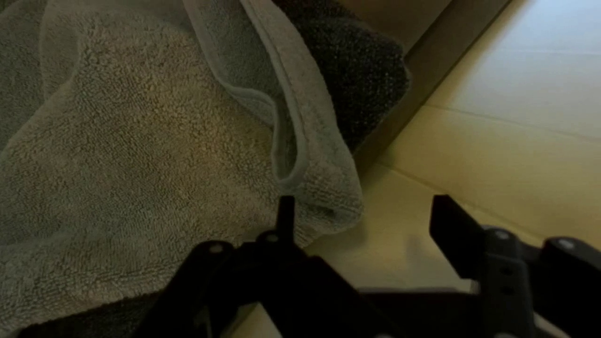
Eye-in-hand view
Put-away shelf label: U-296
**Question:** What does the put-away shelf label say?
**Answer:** The put-away shelf label says U-296.

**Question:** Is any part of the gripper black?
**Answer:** Yes, the gripper has black parts.

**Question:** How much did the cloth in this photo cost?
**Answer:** I can't tell the price of the cloth from the photo.

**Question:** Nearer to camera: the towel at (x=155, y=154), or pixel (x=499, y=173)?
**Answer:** The towel at (x=155, y=154).

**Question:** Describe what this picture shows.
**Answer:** A black gripper is next to a soft, fuzzy greyish cloth with a folded edge, with a darker fabric behind it and a pale, smooth surface on the right.

